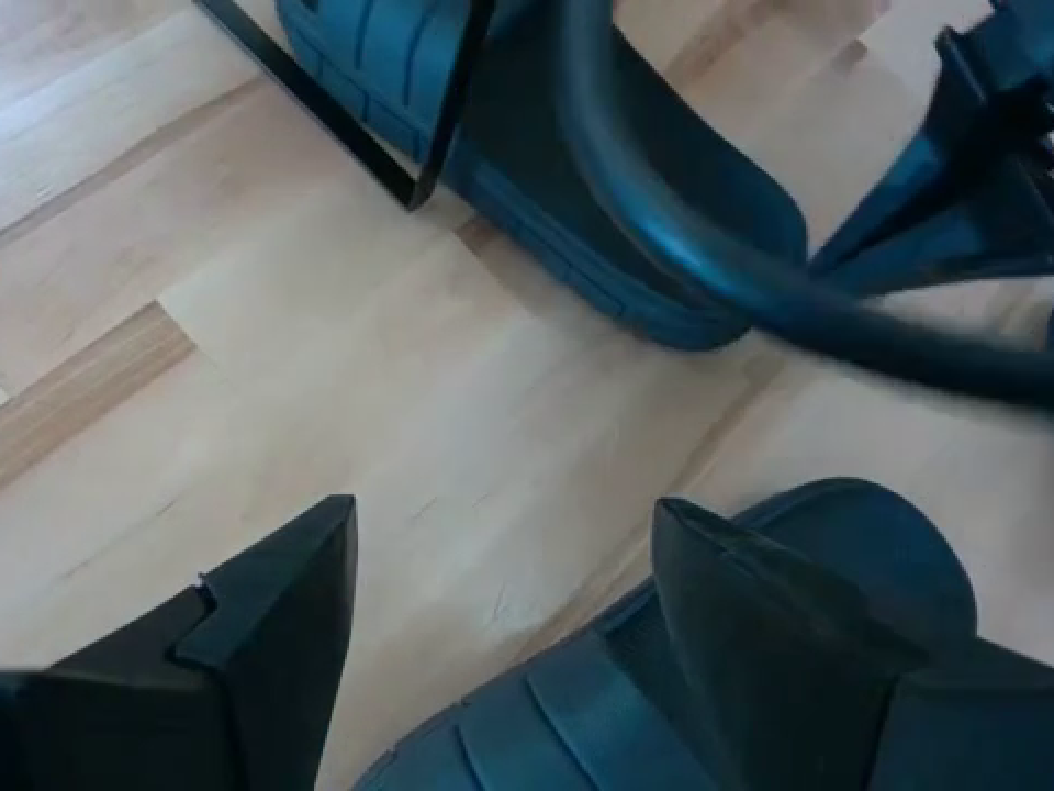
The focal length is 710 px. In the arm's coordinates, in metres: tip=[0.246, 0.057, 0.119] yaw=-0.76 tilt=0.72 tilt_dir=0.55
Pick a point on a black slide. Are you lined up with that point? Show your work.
Black slide: pixel (376, 45)
Where the gripper would land if lowered vertically: (384, 596)
Offset right in the image ≈ -0.015 m
Offset up in the image ≈ 0.173 m
Image right, in the arm's axes = (cos(yaw), sin(yaw)) = (cos(-0.76), sin(-0.76)) = (0.725, -0.689)
Image up, in the arm's axes = (-sin(yaw), cos(yaw)) = (0.689, 0.725)
Move = offset right × image right + offset up × image up = -0.015 × (0.725, -0.689) + 0.173 × (0.689, 0.725) = (0.108, 0.136) m
Goal = tip + move = (0.246, 0.057) + (0.108, 0.136) = (0.354, 0.193) m
Distance to move = √(0.108² + 0.136²) = 0.174 m
Lined up (within 0.02 m)? 0.174 ≥ 0.02, so no
